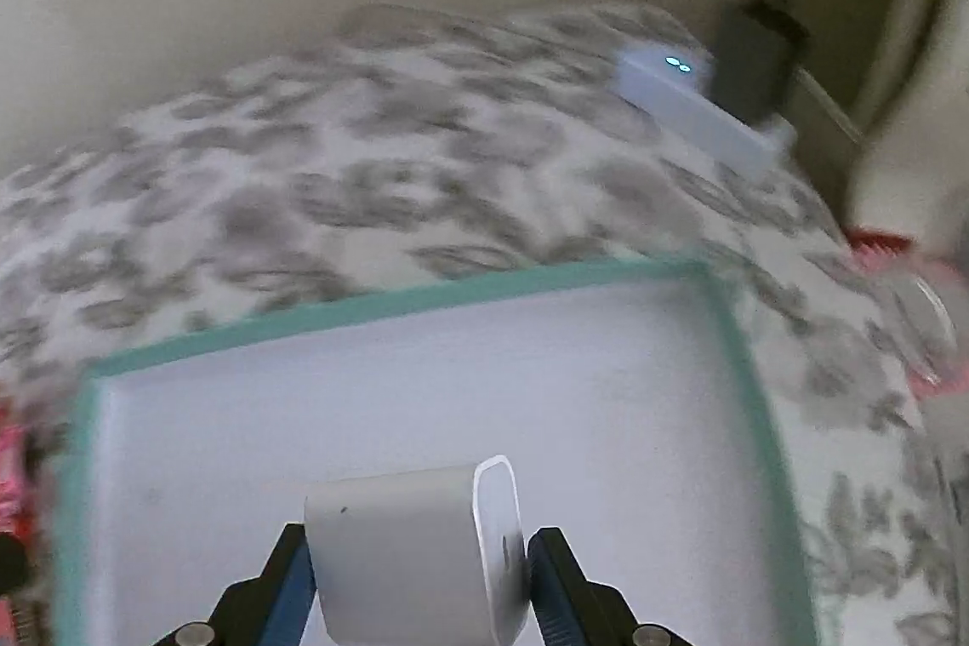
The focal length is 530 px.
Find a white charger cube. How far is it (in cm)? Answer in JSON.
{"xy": [418, 557], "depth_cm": 10.0}
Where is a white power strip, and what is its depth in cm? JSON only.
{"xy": [664, 81], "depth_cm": 24.7}
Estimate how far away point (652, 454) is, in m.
0.192
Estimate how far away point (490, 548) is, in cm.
9.8
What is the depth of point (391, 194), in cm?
27.0
